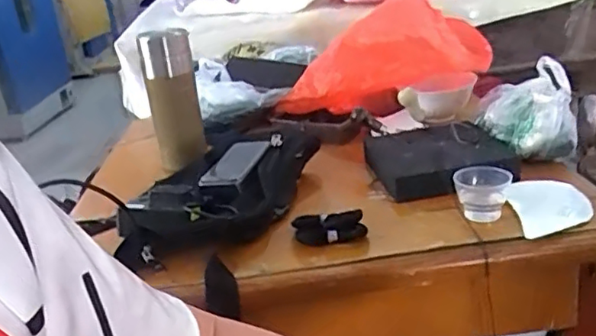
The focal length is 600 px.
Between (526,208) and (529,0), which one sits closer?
(526,208)

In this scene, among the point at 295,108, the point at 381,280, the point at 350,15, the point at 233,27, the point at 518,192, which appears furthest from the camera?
the point at 233,27

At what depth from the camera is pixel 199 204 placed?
65.2 centimetres

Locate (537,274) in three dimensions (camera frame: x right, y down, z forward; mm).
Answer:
(228, 101, 571)

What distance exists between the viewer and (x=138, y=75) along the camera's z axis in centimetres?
110.0

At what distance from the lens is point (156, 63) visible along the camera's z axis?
80.9cm

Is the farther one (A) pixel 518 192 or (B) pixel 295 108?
(B) pixel 295 108

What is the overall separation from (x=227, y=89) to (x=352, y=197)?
367 millimetres

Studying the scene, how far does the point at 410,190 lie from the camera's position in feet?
2.221

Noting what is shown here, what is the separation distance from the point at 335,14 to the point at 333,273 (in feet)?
2.113

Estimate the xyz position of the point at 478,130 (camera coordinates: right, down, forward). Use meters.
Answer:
(0.224, -0.046, 0.742)

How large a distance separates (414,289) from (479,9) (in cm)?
73.7

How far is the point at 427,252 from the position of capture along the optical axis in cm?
57.3

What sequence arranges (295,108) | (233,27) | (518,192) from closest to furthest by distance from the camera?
(518,192)
(295,108)
(233,27)

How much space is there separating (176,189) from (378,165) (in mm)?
246

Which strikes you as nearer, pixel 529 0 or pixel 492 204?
pixel 492 204

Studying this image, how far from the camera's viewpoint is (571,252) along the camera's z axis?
1.853 feet

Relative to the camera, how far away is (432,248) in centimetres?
57.8

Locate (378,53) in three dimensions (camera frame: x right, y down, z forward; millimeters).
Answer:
(117, -168, 873)

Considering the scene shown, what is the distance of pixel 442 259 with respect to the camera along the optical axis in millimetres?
565

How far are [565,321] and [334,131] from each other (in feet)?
1.276

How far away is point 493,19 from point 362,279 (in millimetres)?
747

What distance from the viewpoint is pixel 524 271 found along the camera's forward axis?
56.9 centimetres
